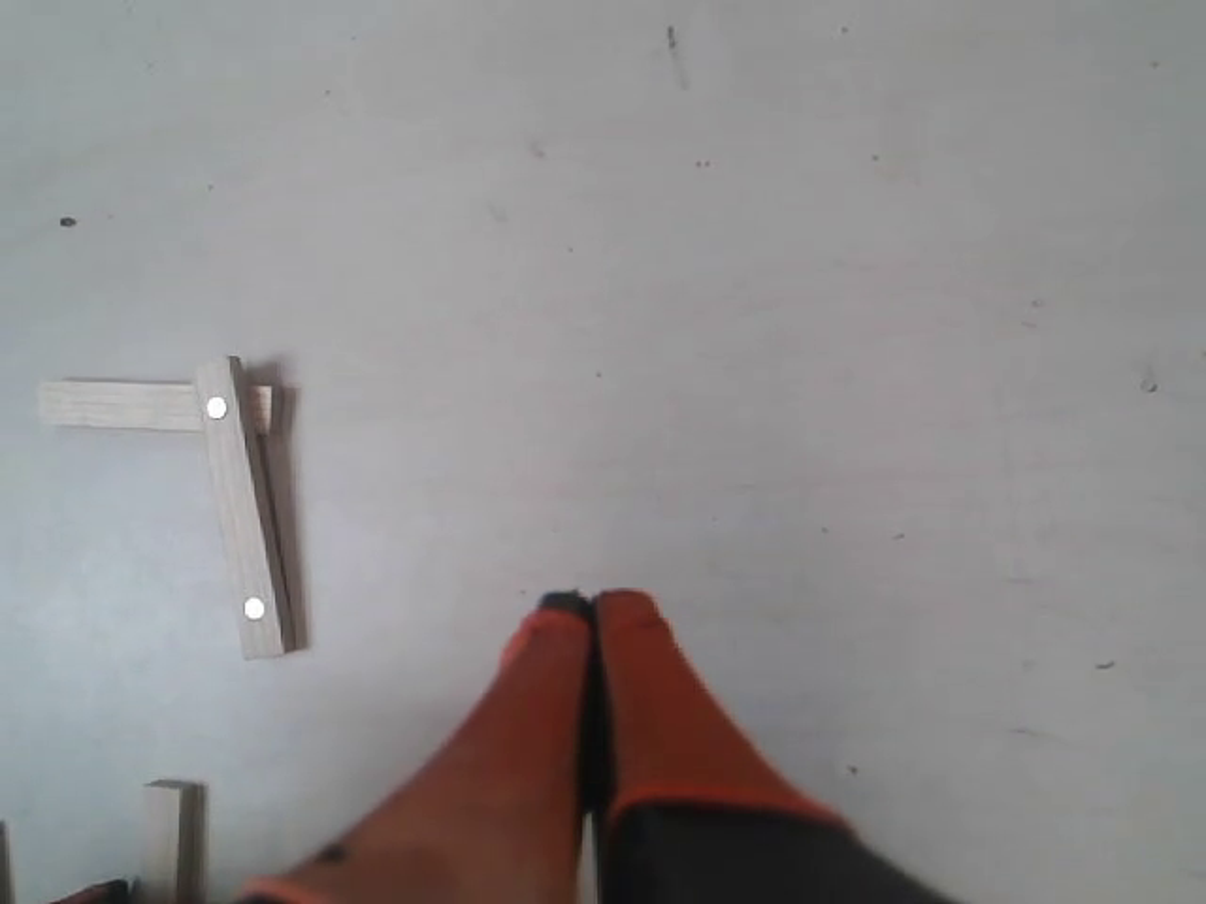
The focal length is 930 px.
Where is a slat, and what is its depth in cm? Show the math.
Location: (236, 460)
Edges: (218, 361), (270, 656)
Size in pixels = √((270 - 218)² + (656 - 361)²) = 300 px
Actual size ≈ 10.9 cm
Depth = focal length × actual size / size in pixels = 930 × 10.9 / 300 = 33.8 cm
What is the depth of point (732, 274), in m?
0.301
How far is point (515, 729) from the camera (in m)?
0.082
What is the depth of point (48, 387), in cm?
37.1
